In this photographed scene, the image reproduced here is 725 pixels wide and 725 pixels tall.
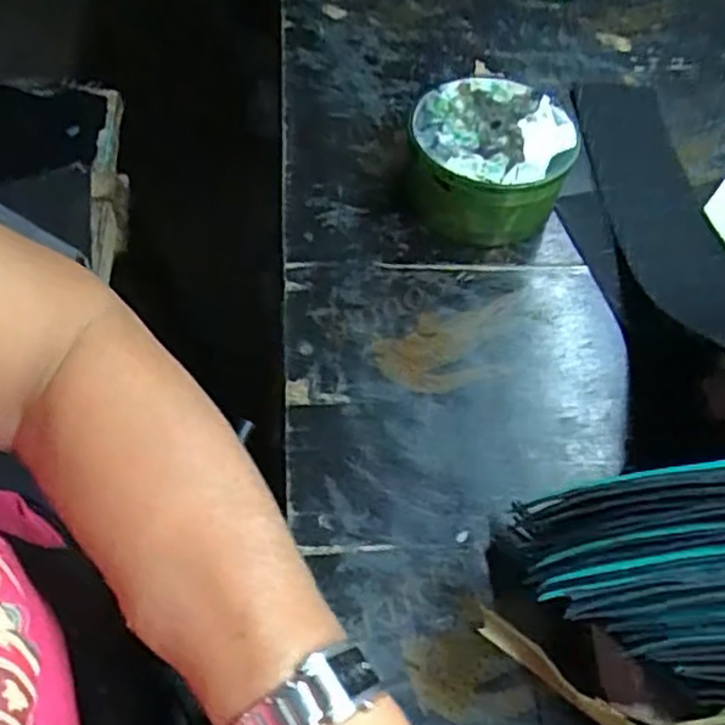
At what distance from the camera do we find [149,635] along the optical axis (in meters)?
0.275

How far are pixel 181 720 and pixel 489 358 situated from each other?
0.249 meters

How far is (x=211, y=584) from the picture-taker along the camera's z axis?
0.266m

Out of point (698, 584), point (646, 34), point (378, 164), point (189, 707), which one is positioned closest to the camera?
point (698, 584)

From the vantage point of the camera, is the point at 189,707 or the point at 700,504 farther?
the point at 189,707

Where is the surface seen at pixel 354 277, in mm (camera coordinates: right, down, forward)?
(-5, -52, 469)

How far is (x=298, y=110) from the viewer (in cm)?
58.1

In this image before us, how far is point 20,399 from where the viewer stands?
0.979ft

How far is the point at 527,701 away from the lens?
13.04 inches

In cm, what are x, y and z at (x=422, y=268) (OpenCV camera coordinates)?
(3.7, -5.8, 47.1)

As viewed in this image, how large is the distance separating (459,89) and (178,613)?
0.359 metres

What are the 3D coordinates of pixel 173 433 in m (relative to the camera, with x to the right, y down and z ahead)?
(-0.072, 0.027, 0.292)

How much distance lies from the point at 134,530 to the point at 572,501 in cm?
16.8

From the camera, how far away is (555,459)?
0.400m

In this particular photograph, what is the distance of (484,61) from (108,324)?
0.419 meters

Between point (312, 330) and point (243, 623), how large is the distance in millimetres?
214

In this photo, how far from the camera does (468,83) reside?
48.6cm

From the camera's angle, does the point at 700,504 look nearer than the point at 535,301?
Yes

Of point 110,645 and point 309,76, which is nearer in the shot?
point 110,645

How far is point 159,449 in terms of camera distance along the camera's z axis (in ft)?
0.943

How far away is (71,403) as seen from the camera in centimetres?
29.2

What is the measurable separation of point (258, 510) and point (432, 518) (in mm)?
116

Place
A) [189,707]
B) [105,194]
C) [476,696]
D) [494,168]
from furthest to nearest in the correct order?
[105,194] > [494,168] > [189,707] > [476,696]
